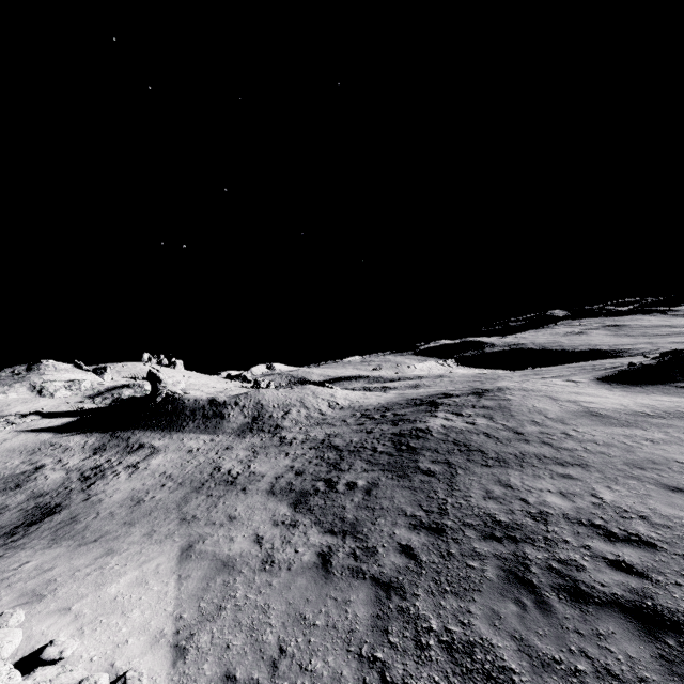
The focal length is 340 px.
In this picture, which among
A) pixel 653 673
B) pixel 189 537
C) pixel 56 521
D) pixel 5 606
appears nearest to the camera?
pixel 653 673

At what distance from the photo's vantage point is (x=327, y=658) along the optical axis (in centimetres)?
556

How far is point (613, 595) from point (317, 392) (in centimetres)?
3245

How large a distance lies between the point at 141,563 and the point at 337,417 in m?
18.8

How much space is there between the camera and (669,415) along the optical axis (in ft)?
50.0

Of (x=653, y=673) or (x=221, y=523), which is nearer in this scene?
(x=653, y=673)

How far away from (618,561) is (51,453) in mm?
33915

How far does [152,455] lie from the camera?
2312cm

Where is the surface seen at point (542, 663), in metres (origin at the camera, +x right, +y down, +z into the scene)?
(2.90, 4.64, 4.94)

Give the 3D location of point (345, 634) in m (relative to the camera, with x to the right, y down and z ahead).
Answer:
(0.07, 5.09, 5.96)

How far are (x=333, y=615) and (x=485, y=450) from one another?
867 cm

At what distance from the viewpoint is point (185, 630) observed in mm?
6613

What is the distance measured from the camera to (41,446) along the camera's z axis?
27.8 metres

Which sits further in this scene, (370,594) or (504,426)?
(504,426)

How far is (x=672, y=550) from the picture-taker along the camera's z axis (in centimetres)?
665

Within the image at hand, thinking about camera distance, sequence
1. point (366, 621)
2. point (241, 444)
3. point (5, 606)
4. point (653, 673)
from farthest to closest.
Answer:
point (241, 444) → point (5, 606) → point (366, 621) → point (653, 673)

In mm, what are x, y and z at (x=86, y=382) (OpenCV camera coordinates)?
(-35644, 5581, 47625)

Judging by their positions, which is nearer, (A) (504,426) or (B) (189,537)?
(B) (189,537)

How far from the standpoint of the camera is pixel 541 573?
21.5 feet

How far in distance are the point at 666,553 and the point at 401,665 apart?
221 inches

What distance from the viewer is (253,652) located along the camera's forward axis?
19.3 feet

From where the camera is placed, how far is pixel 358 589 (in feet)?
22.8

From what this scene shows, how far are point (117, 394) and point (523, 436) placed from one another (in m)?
47.7
